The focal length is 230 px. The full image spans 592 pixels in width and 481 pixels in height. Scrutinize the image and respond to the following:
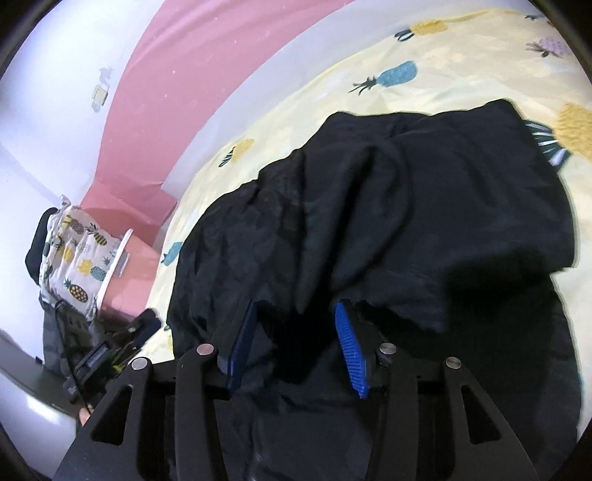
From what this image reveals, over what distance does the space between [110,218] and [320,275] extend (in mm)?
1511

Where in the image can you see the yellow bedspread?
[463,74]

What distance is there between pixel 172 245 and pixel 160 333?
362 mm

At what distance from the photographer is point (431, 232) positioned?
4.59 inches

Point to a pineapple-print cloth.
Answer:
[80, 266]

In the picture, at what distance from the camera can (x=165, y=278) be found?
65.3 cm

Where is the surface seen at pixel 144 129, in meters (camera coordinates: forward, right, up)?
(0.744, -0.656, 0.523)

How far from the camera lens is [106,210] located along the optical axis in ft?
3.50

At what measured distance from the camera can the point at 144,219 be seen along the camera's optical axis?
1.27 m

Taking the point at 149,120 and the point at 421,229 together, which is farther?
the point at 149,120

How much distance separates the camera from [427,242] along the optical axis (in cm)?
11.7

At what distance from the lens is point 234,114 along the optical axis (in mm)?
707

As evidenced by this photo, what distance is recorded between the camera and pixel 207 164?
0.88 metres

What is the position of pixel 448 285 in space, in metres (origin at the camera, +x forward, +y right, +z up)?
(0.106, 0.088, -0.021)

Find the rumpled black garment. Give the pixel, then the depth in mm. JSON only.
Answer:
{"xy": [426, 207], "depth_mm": 122}

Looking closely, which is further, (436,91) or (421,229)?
(436,91)

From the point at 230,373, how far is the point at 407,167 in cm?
15.5

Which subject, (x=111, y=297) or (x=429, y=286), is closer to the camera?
(x=429, y=286)

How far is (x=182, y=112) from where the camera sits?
0.69 m

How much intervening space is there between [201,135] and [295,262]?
34.54 inches
